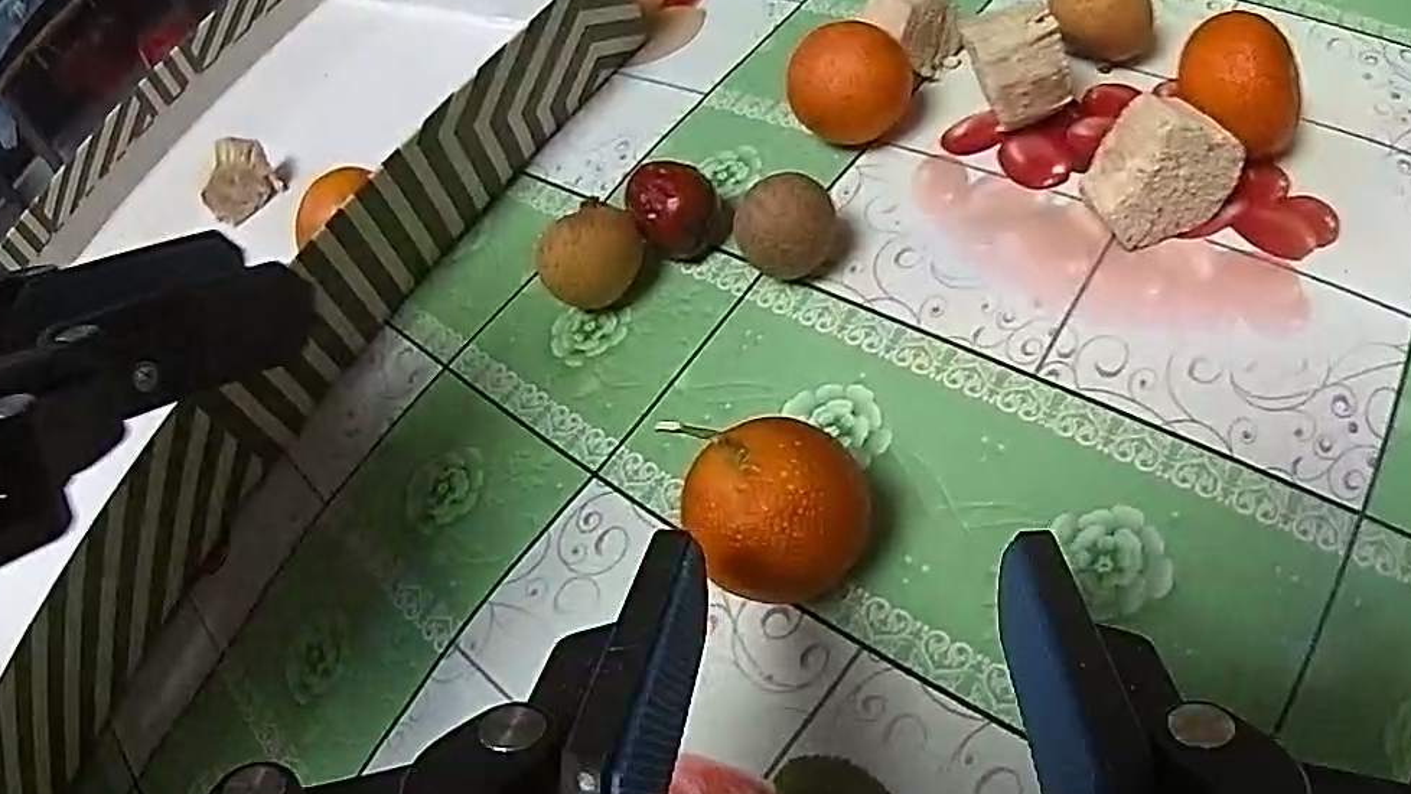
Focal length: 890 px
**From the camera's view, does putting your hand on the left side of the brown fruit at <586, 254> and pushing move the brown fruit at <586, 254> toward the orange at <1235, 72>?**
Yes

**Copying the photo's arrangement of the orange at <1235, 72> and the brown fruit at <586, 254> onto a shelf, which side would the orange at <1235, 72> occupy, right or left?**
Right

